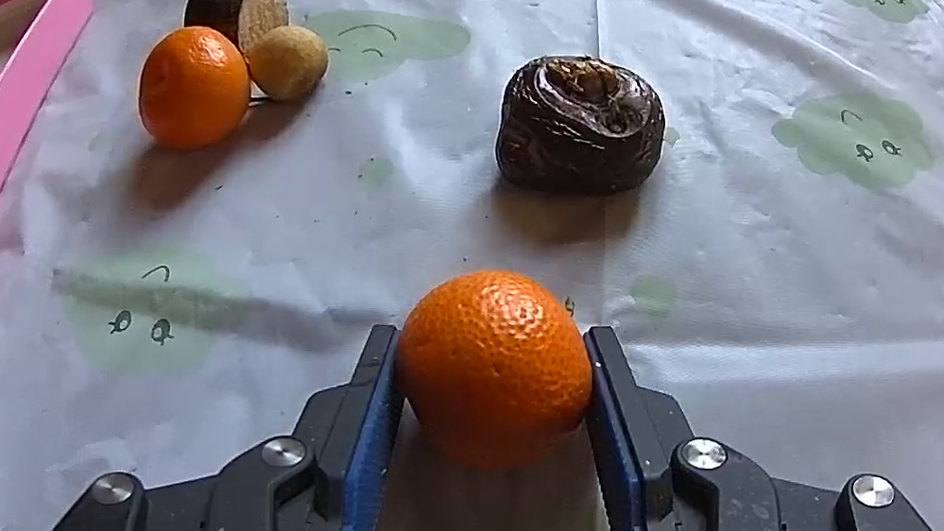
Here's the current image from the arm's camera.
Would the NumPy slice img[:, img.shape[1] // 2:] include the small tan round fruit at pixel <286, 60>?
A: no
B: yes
A
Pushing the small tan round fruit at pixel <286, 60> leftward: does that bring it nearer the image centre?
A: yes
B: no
B
